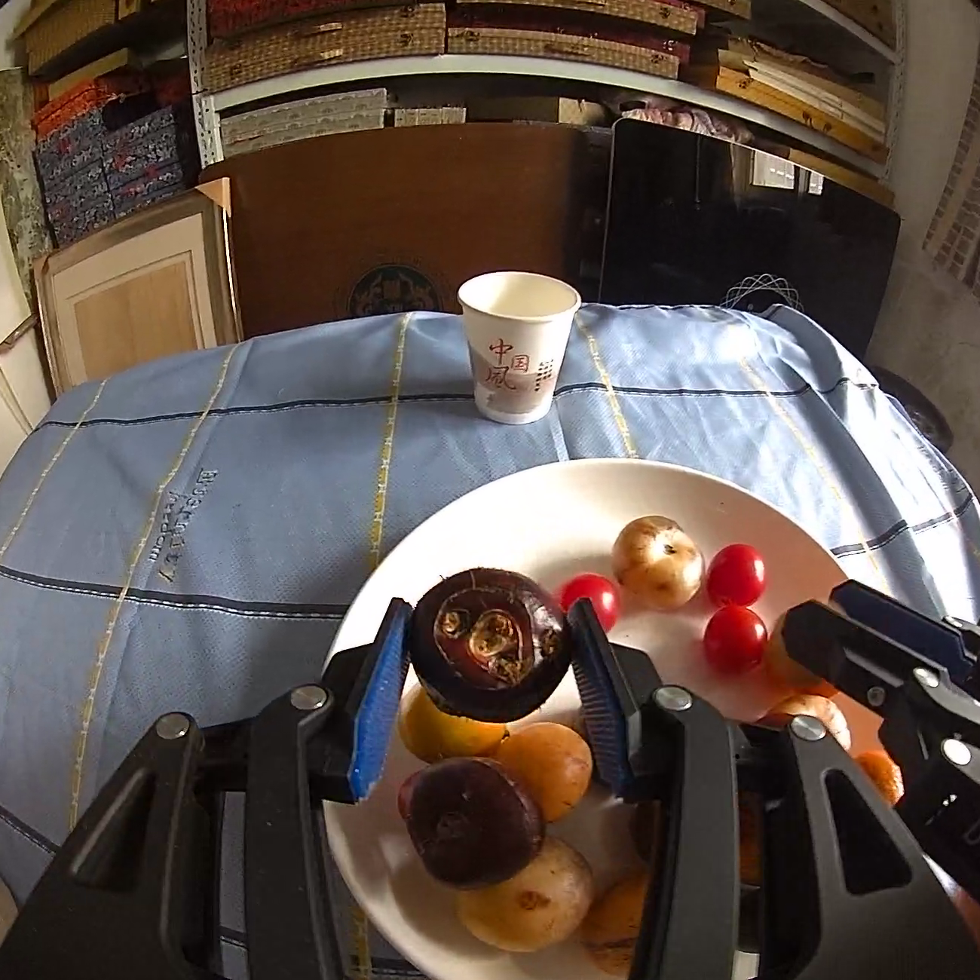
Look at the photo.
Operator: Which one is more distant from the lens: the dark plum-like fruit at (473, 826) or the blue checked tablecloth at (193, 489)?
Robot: blue checked tablecloth
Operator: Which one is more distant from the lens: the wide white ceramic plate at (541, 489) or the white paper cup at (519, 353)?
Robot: white paper cup
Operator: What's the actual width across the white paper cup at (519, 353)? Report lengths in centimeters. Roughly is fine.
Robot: 6
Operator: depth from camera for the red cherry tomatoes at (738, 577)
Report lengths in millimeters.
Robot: 190
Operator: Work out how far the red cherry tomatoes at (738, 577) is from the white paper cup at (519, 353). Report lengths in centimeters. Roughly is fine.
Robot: 17
